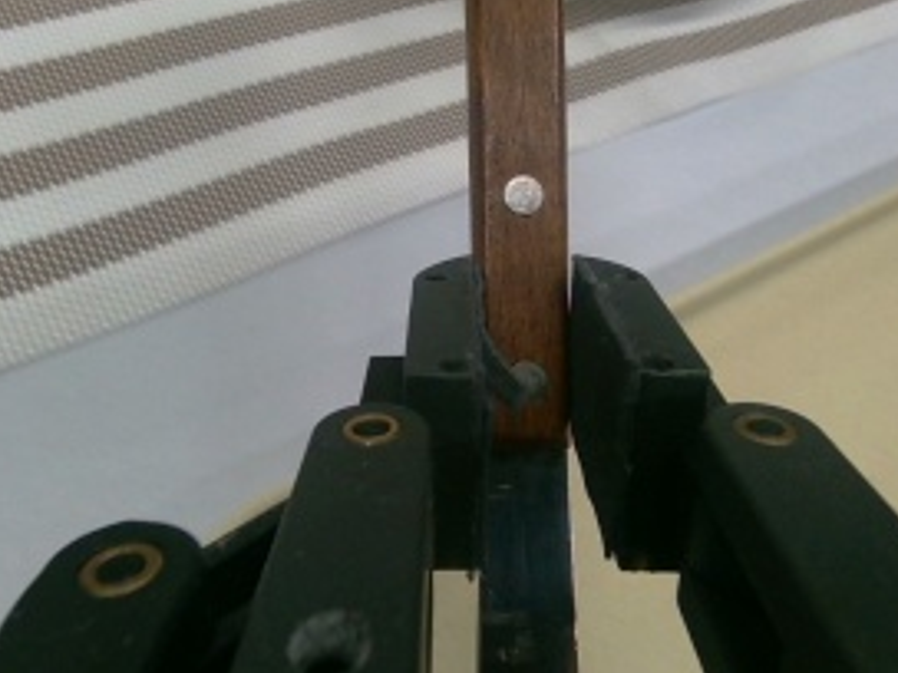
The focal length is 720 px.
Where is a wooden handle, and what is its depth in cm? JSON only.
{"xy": [516, 67], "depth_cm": 10.1}
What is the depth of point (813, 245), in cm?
20.9
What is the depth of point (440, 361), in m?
0.08
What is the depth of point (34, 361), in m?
0.15
